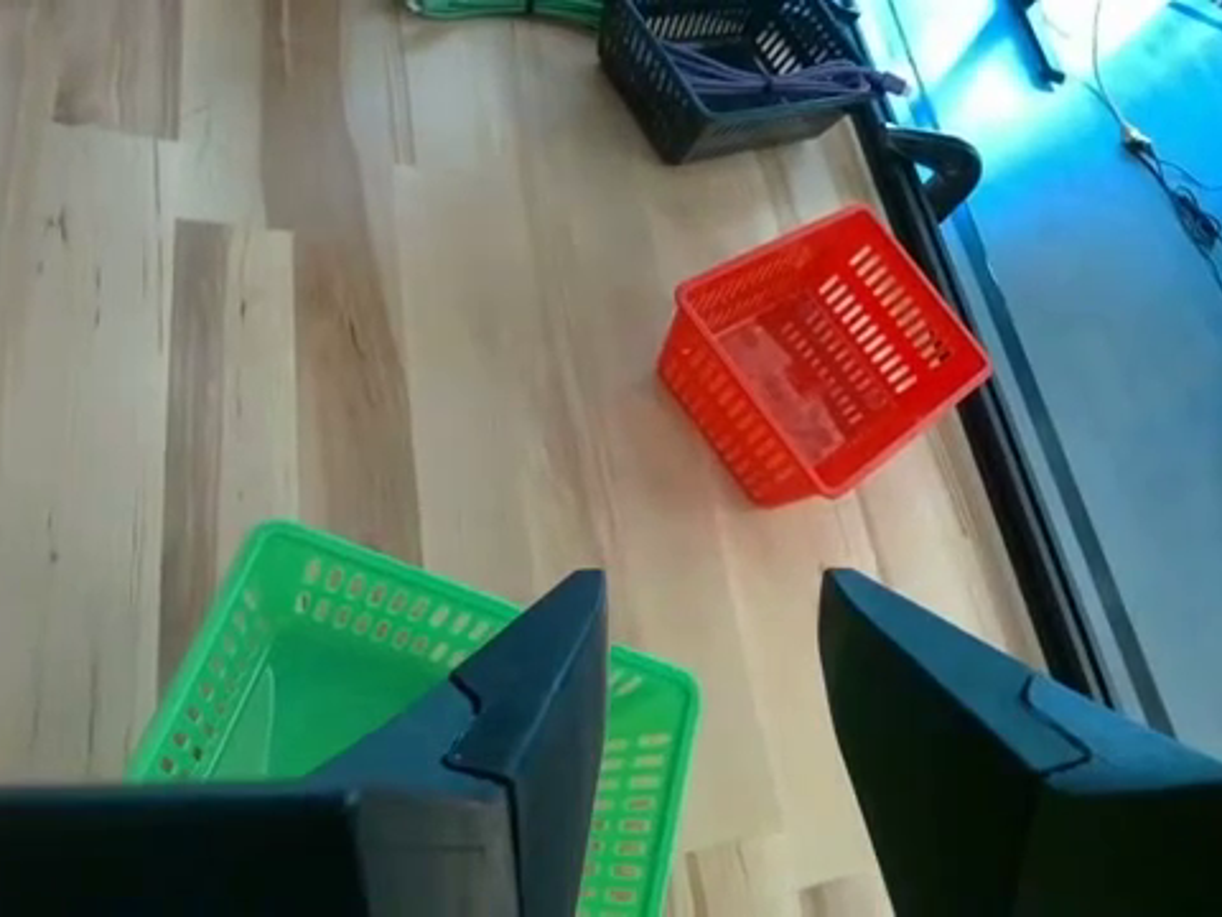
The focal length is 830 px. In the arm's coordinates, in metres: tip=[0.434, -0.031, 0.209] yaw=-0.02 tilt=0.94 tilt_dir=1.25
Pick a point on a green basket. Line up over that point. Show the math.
Green basket: at (327, 663)
Spot straight below the gripper: (437, 805)
Error right in the picture ≈ -0.045 m
Error up in the picture ≈ 0.042 m
Picture right, in the arm's axes = (cos(yaw), sin(yaw)) = (cos(-0.02), sin(-0.02)) = (1.000, -0.020)
Picture up, in the arm's axes = (-sin(yaw), cos(yaw)) = (0.020, 1.000)
Move = error right × picture right + error up × picture up = -0.045 × (1.000, -0.020) + 0.042 × (0.020, 1.000) = (-0.044, 0.043) m
New position = tip + move = (0.434, -0.031) + (-0.044, 0.043) = (0.390, 0.012) m
Distance to move = √((-0.044)² + 0.043²) = 0.062 m
Lined up before moving (within 0.02 m)? 0.062 ≥ 0.02, so no
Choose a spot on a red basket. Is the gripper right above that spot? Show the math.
Red basket: at (823, 357)
Spot straight below the gripper: (437, 805)
Error right in the picture ≈ 0.182 m
Error up in the picture ≈ 0.242 m
Picture right, in the arm's axes = (cos(yaw), sin(yaw)) = (cos(-0.02), sin(-0.02)) = (1.000, -0.020)
Picture up, in the arm's axes = (-sin(yaw), cos(yaw)) = (0.020, 1.000)
Move = error right × picture right + error up × picture up = 0.182 × (1.000, -0.020) + 0.242 × (0.020, 1.000) = (0.187, 0.238) m
New position = tip + move = (0.434, -0.031) + (0.187, 0.238) = (0.621, 0.207) m
Distance to move = √(0.187² + 0.238²) = 0.303 m
Lined up (within 0.02 m)? 0.303 ≥ 0.02, so no
